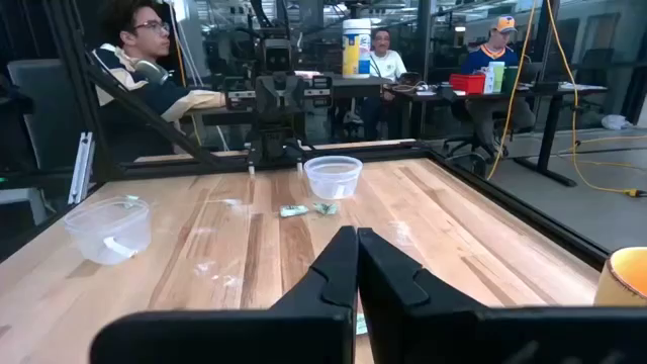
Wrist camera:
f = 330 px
The fingertips lie closer to one of the orange mug and the small round bin at (108, 225): the orange mug.
